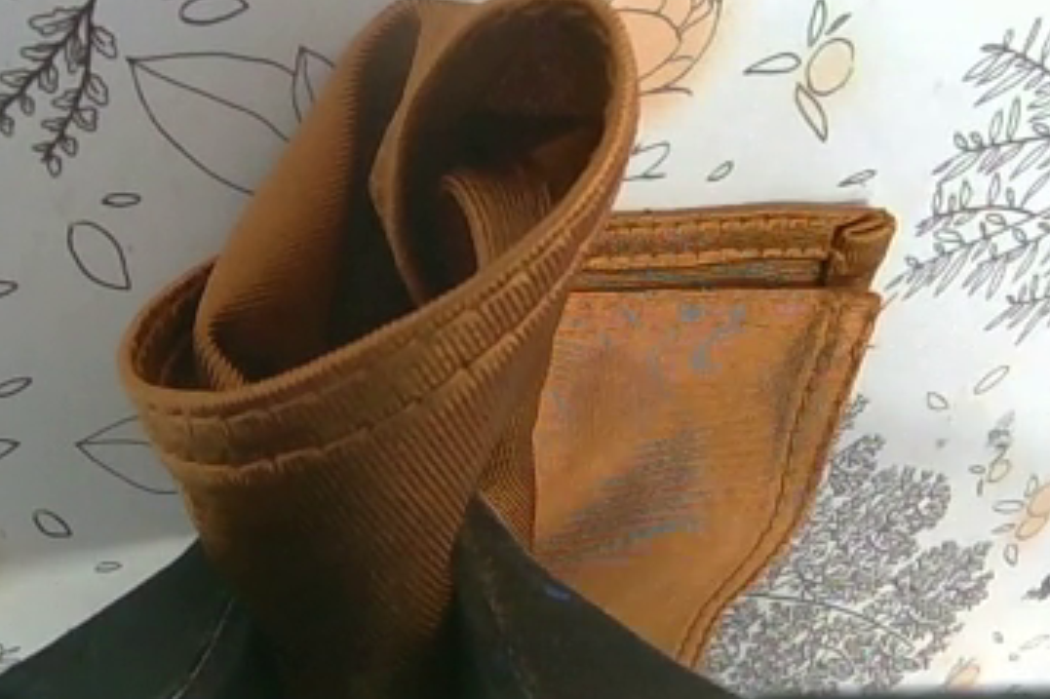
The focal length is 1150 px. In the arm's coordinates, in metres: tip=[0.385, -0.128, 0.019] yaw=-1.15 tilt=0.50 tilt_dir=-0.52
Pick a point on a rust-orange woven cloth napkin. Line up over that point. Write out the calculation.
Rust-orange woven cloth napkin: at (431, 329)
Going straight down, the gripper lands at: (346, 471)
Gap right in the picture ≈ -0.009 m (measured in the arm's xy plane; from this camera angle, the point appears right of the landing spot)
Gap up in the picture ≈ 0.049 m
Picture right, in the arm's axes = (cos(yaw), sin(yaw)) = (cos(-1.15), sin(-1.15)) = (0.408, -0.913)
Picture up, in the arm's axes = (-sin(yaw), cos(yaw)) = (0.913, 0.408)
Move = gap right × picture right + gap up × picture up = -0.009 × (0.408, -0.913) + 0.049 × (0.913, 0.408) = (0.041, 0.028) m
Target = tip + move = (0.385, -0.128) + (0.041, 0.028) = (0.426, -0.100) m
Distance to move = √(0.041² + 0.028²) = 0.050 m
Already lined up (within 0.02 m)? 0.050 ≥ 0.02, so no
